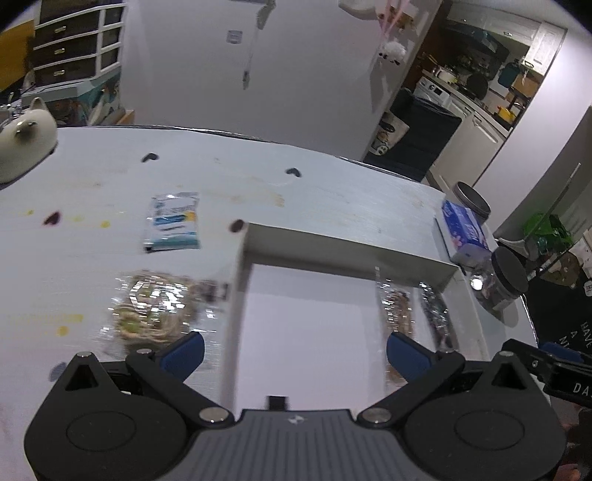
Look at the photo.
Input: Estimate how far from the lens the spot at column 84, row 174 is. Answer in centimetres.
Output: 34.9cm
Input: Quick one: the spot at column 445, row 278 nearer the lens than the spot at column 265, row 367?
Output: no
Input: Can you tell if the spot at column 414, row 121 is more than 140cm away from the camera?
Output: no
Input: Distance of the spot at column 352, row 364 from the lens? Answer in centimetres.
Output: 29.4cm
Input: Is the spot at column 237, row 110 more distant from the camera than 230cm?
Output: no
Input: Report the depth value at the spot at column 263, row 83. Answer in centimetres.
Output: 91.2cm
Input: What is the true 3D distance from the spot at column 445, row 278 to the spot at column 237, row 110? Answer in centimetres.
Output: 103.3cm
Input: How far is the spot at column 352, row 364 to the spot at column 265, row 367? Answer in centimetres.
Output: 9.8cm
